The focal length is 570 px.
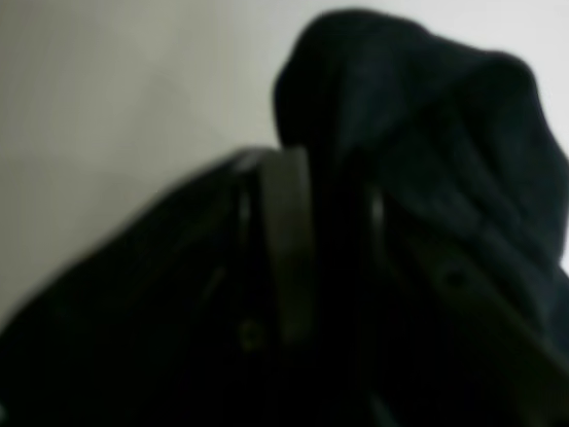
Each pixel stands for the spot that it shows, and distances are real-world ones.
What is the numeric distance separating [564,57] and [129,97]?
225mm

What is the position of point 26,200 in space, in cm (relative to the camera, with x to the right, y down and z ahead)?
(-10.9, -0.5, 24.8)

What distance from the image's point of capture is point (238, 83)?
0.922ft

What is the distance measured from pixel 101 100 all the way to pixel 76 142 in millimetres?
25

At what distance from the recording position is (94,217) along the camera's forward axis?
9.59 inches

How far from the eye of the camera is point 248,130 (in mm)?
269

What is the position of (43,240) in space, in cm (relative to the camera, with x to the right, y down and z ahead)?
(-9.8, 1.1, 23.8)

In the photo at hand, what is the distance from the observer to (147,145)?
262 millimetres

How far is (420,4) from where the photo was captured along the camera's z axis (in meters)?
0.308

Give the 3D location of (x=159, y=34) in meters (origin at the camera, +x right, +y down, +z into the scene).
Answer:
(-0.062, -0.090, 0.294)

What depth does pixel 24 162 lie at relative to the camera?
25.7 centimetres

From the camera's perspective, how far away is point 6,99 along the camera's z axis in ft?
0.897

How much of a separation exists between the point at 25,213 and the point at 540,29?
0.899ft

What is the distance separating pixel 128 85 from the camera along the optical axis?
27.8cm

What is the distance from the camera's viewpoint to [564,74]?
0.288 m

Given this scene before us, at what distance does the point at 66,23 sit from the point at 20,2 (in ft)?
0.092
